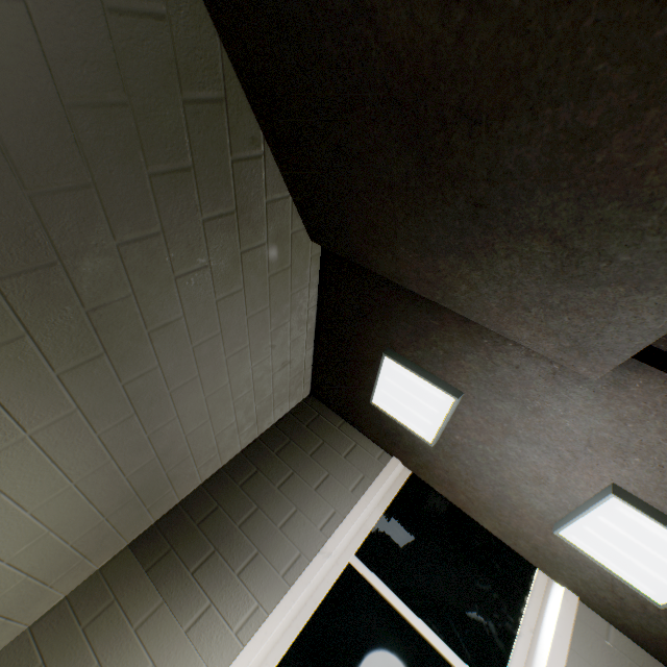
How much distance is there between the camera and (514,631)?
203 centimetres

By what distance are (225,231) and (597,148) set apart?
128 centimetres

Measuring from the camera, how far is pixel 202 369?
1771 mm

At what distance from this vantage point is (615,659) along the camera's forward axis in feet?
6.01

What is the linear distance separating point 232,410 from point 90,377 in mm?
979

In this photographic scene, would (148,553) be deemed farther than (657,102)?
Yes

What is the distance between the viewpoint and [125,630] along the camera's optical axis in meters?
1.73

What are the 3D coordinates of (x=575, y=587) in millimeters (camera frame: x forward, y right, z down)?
(1988, 1445, 1513)

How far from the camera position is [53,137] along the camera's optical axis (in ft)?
2.92

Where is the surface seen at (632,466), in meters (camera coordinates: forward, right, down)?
(1.45, 1.29, 0.58)

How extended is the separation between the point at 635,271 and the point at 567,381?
787 millimetres

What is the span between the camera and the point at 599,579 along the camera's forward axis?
185 centimetres

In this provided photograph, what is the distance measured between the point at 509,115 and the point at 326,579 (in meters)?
2.49

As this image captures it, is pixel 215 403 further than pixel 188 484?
No

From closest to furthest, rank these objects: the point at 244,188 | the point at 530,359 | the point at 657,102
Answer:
the point at 657,102
the point at 244,188
the point at 530,359

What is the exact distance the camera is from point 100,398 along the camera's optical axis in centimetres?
138

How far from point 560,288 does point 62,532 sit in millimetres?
2313

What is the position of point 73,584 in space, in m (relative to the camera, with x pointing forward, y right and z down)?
(1.81, -1.41, 1.36)

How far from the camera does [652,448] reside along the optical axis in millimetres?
1359

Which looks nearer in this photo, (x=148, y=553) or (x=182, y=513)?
(x=148, y=553)

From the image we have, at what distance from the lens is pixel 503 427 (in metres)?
1.79

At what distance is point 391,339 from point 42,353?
5.29ft

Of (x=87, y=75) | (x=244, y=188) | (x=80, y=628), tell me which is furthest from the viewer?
(x=80, y=628)
